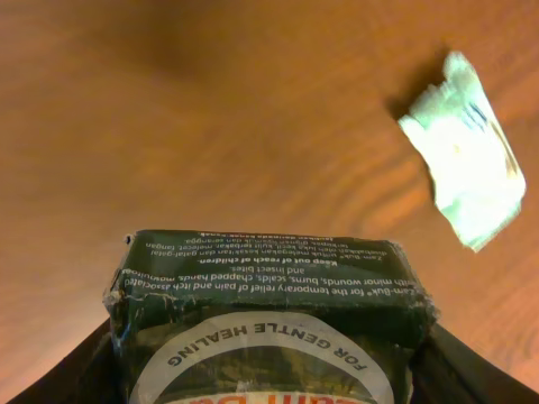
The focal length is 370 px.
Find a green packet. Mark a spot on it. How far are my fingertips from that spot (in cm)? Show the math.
Where the fingertips would meet: pixel (250, 334), depth ≈ 9.5 cm
Green packet: pixel (263, 319), depth ≈ 6.2 cm
Forward = object depth - fingertip depth = 6.2 - 9.5 = -3.3 cm
Right of the fingertips ≈ 0.2 cm
Down from the fingertips ≈ -1.4 cm
Distance = √(forward² + right² + down²) = √((-3.3)² + 0.2² + (-1.4)²) = 3.6 cm
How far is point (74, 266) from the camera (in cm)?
23.4
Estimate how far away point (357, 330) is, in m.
0.064
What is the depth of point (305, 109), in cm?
26.0
